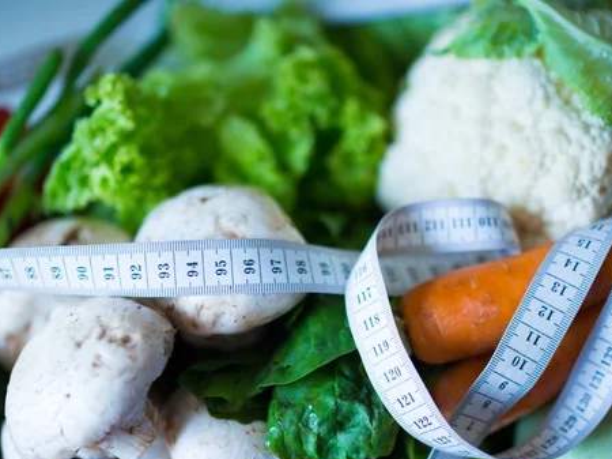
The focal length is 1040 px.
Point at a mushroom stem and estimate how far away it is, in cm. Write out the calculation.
Pixel: (132, 437)
Edge pixels: (112, 454), (155, 413)
Size in the image = √((155 − 112)² + (454 − 413)²) = 59 px
Actual size ≈ 2.1 cm
Depth = focal length × actual size / size in the image = 1040 × 2.1 / 59 = 37.0 cm
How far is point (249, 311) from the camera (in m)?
0.380
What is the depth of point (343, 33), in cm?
55.6
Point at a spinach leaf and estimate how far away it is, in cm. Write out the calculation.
Pixel: (272, 360)
Edge pixels: (206, 399), (346, 318)
Size in the image = √((346 − 206)² + (399 − 318)²) = 162 px
Actual size ≈ 6.1 cm
Depth = focal length × actual size / size in the image = 1040 × 6.1 / 162 = 39.2 cm
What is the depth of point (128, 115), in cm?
43.3
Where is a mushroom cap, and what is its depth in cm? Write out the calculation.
Pixel: (87, 380)
Edge pixels: (19, 454), (154, 311)
Size in the image = √((154 − 19)² + (454 − 311)²) = 197 px
Actual size ≈ 6.7 cm
Depth = focal length × actual size / size in the image = 1040 × 6.7 / 197 = 35.4 cm
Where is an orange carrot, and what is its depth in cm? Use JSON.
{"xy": [487, 303], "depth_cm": 39.2}
